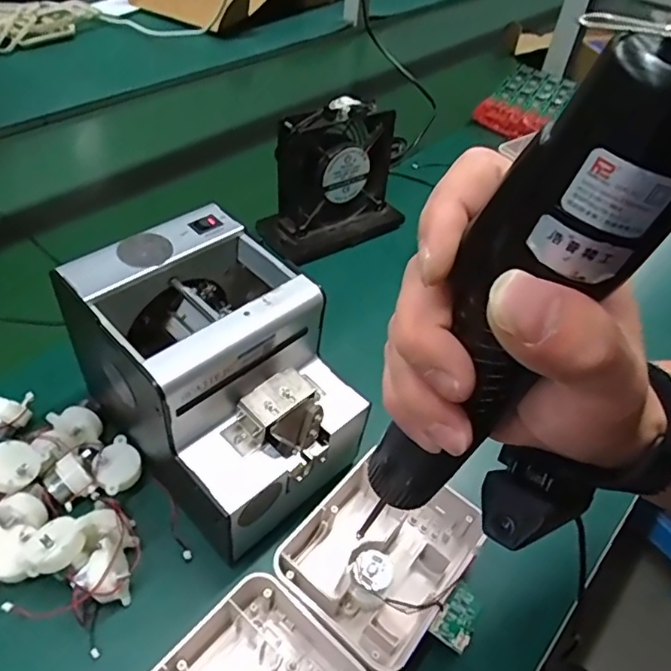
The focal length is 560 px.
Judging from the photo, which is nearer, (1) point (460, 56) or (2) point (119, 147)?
(1) point (460, 56)

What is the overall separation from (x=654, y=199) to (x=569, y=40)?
0.986 metres

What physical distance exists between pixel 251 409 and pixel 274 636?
0.144 meters

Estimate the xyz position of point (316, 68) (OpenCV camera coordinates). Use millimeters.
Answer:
(-41, -574, 1200)

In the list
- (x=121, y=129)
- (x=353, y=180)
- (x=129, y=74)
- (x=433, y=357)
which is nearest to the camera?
(x=433, y=357)

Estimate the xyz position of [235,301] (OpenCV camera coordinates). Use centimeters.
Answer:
(-8.0, -2.7, 44.4)

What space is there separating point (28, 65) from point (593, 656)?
1.498m

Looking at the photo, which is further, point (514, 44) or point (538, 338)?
point (514, 44)

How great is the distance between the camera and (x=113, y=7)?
43.58 inches

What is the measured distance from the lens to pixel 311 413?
0.365m

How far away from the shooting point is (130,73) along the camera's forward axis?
3.296ft

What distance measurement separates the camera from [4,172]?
44.18 inches

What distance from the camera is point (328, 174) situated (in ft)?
1.886

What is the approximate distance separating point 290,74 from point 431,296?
3.869 ft

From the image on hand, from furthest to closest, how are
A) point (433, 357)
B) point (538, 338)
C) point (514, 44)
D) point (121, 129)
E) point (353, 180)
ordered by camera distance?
point (121, 129), point (514, 44), point (353, 180), point (433, 357), point (538, 338)

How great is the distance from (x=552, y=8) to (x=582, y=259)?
3.762ft

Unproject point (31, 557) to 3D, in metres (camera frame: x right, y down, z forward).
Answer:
(-0.180, 0.132, 0.331)

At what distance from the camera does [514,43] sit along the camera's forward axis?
110.5 cm

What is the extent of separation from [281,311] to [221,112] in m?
1.066

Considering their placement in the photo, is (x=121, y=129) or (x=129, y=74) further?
(x=121, y=129)

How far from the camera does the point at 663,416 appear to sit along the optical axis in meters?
0.225

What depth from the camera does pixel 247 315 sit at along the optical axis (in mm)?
342

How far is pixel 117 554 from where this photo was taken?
1.168ft
